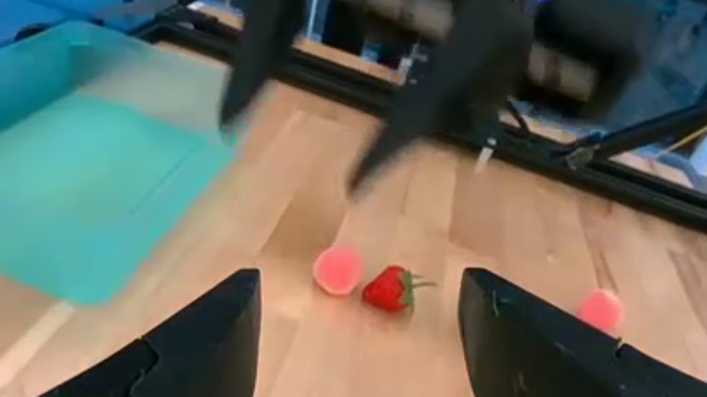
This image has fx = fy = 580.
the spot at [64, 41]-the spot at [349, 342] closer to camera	spot at [349, 342]
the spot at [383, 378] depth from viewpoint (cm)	36.3
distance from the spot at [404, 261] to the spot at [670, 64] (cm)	326.9
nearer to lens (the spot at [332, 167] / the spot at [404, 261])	spot at [404, 261]
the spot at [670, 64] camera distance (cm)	318.6
